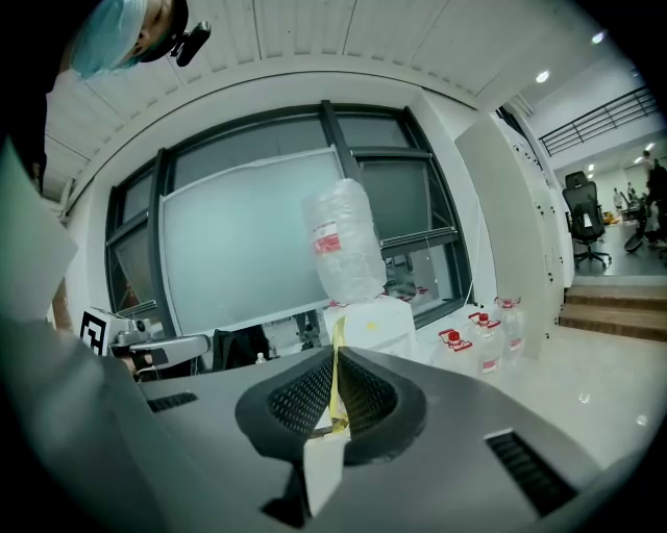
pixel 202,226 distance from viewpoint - 40.5 in
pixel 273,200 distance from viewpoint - 44.4 in
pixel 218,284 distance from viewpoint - 41.1 in
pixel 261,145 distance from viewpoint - 46.2 in
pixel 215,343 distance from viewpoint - 33.4 in
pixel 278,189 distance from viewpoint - 44.7 in
